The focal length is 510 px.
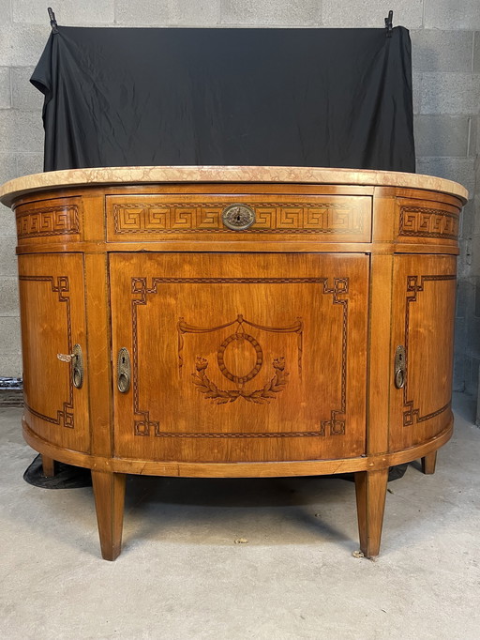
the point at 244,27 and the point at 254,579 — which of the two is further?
the point at 244,27

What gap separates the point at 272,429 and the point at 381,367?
12.5 inches

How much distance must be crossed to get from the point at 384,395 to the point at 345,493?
603 millimetres

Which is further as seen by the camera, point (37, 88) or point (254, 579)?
point (37, 88)

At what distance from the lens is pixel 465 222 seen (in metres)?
2.82

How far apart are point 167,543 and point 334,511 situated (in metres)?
0.53

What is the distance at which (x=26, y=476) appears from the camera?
6.16 ft

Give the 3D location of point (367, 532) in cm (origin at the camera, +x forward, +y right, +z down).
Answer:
(133, 33, 56)

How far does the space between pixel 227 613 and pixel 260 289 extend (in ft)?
2.43

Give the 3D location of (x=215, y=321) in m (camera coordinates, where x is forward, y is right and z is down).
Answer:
(1.24, -0.06, 0.00)

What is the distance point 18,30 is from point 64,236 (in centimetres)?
208

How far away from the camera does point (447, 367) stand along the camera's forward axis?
1.50 metres

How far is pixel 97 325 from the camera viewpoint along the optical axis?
1272 millimetres

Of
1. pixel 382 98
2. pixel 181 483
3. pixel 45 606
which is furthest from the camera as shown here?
pixel 382 98

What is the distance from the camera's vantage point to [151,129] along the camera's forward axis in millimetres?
2533

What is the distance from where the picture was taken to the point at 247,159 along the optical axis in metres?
2.53

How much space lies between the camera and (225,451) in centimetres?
128

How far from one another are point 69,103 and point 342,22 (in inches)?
59.0

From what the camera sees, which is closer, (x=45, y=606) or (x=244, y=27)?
(x=45, y=606)

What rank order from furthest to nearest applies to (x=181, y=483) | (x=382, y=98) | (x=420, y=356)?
1. (x=382, y=98)
2. (x=181, y=483)
3. (x=420, y=356)

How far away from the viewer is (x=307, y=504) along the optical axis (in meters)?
1.66

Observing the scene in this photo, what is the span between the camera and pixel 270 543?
1.42 metres

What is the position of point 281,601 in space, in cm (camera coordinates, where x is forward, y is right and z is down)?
(118, 10, 65)
